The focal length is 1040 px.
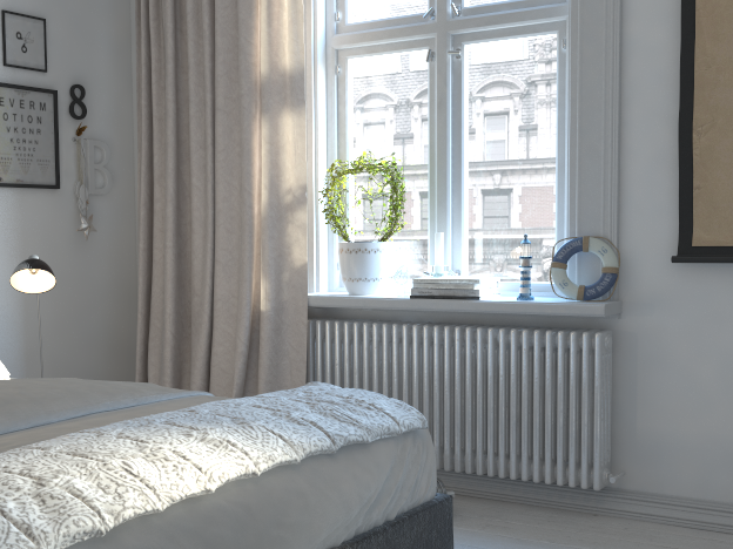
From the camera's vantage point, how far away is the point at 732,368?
11.5 ft

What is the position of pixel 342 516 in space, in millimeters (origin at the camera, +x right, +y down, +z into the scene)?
(-50, 508, 2164)

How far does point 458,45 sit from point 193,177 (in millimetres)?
1191

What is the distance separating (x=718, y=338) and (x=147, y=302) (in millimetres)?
2284

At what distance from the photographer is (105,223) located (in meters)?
4.64

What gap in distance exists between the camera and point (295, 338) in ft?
13.6

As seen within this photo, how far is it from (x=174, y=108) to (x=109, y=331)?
1.08 m

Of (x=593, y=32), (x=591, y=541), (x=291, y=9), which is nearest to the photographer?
(x=591, y=541)

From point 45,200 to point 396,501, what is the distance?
250 centimetres

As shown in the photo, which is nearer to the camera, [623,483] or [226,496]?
[226,496]

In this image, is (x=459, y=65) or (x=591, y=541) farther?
(x=459, y=65)

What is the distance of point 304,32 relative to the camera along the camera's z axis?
14.0ft

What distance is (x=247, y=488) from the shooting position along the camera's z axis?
6.46 ft

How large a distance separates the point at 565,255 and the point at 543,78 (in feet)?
2.29

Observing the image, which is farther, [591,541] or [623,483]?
[623,483]

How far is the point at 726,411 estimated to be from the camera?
11.5ft

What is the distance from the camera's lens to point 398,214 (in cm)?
409

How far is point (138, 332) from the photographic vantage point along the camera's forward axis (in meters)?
4.39

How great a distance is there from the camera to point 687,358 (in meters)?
3.57

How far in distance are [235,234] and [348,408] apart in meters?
1.89

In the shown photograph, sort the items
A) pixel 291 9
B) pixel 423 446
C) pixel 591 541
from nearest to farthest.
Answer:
pixel 423 446 → pixel 591 541 → pixel 291 9

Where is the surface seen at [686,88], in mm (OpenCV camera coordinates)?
(1040, -605, 3511)

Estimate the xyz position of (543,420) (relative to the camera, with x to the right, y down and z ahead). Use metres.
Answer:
(0.62, 0.52, 3.73)
